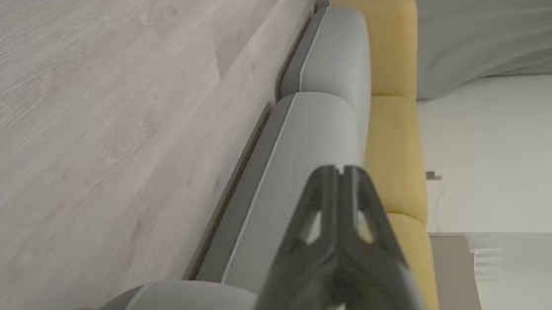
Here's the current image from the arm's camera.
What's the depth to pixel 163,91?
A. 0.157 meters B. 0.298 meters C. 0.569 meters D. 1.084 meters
D

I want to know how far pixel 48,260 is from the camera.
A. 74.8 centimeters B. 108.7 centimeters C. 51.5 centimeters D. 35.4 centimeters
A

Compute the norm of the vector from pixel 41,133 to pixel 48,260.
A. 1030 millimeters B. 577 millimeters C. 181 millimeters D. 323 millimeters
C

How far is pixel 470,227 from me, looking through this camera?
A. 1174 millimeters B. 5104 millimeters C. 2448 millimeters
C

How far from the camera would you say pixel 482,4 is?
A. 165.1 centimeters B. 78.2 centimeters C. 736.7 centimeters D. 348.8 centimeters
D

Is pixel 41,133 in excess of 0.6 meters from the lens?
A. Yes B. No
A

